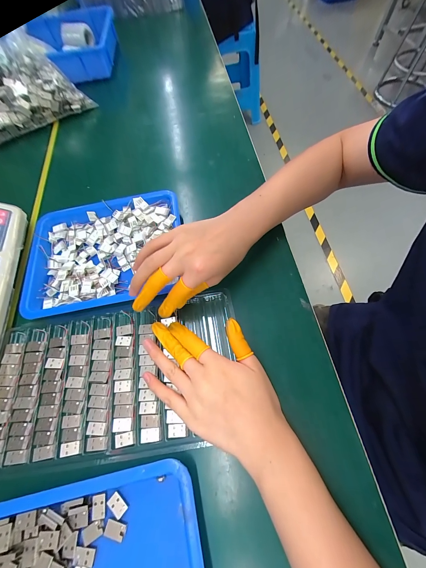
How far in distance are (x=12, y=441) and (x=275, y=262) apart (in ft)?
1.186

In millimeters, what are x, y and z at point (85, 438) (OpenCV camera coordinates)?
(-132, 160, 239)

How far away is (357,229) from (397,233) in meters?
0.192

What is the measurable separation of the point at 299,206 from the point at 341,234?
1.007 m

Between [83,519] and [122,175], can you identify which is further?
[122,175]

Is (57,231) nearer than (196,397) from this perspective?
No

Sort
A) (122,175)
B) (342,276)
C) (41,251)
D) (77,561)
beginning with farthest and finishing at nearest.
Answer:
1. (342,276)
2. (122,175)
3. (41,251)
4. (77,561)

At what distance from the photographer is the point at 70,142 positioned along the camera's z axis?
494 millimetres

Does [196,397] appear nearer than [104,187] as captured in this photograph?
Yes

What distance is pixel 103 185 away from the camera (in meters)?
0.482

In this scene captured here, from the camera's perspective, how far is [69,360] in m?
0.276

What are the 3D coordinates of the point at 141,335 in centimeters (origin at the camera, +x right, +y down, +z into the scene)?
(-8.7, 6.3, 28.2)

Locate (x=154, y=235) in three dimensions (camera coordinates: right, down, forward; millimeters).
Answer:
(-83, -68, 328)

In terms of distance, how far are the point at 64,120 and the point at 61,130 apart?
0.93 inches

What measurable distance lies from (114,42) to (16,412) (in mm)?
1006

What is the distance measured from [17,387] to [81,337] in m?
0.084

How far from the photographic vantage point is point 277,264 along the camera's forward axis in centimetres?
31.5

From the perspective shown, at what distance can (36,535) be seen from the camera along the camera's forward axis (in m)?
0.202

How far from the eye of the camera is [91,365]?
272mm

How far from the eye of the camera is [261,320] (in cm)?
28.4

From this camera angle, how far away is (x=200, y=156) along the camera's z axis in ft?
1.345

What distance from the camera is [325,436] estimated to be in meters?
0.231

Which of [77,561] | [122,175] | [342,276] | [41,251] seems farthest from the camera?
[342,276]
